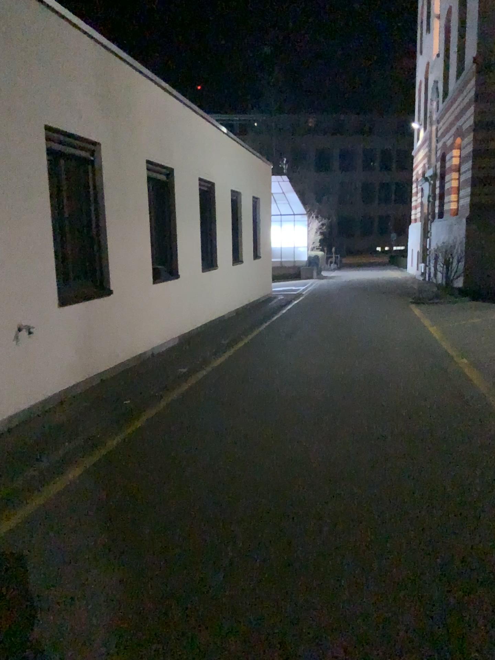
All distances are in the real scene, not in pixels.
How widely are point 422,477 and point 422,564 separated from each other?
1080 mm

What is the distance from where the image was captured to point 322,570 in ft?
8.71

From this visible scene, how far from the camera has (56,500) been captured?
3553 millimetres

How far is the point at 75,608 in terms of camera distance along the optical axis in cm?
243

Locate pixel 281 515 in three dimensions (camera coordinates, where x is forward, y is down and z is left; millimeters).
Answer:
(3225, 1134, -203)

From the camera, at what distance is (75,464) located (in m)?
4.16

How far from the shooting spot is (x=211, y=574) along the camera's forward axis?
8.69ft

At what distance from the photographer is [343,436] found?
14.9 feet

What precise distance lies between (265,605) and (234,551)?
1.59ft

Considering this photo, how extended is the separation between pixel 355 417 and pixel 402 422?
42 cm

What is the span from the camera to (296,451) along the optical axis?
4.26m

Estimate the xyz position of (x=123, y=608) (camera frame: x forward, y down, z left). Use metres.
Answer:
(2.42, 1.26, 0.54)

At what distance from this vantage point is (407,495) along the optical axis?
135 inches

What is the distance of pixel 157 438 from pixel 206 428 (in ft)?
1.49

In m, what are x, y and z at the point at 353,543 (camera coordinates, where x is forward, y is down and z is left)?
(2.88, 1.16, -0.56)

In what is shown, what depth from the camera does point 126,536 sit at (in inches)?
121
